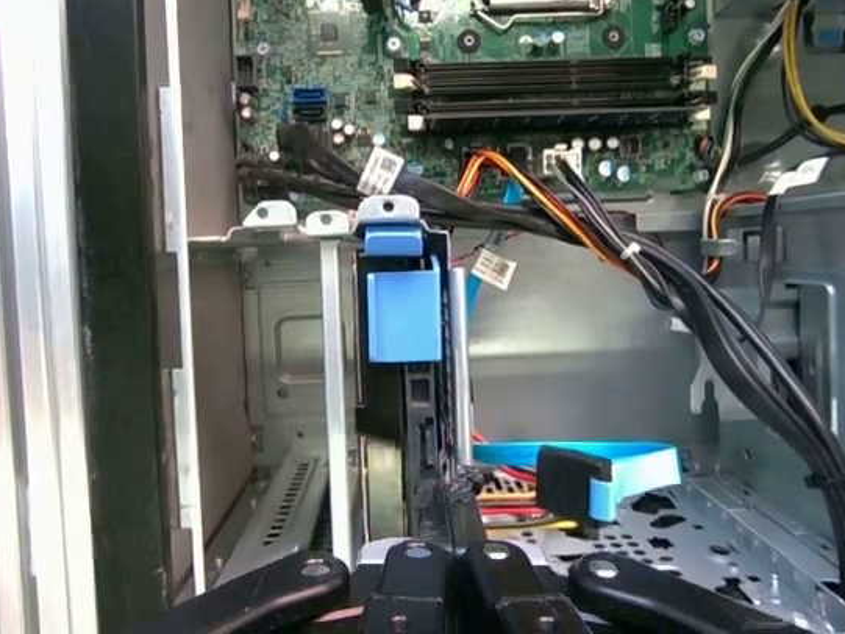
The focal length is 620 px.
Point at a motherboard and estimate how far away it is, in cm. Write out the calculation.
Position in the image: (433, 24)
Endpoints: (235, 41), (706, 41)
Size in the image = 706 - 235 = 471 px
True size ≈ 24.4 cm
Distance = focal length * true size / size in the image = 620 * 24.4 / 471 = 32.1 cm
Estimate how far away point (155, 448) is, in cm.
16.2
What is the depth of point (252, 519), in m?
0.255
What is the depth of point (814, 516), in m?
0.252
